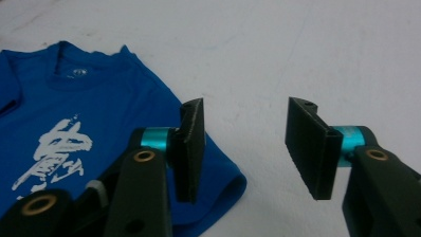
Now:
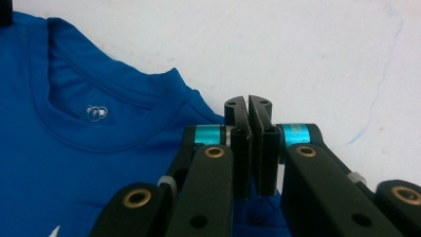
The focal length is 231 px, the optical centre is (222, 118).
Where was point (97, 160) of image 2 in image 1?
[98, 74]
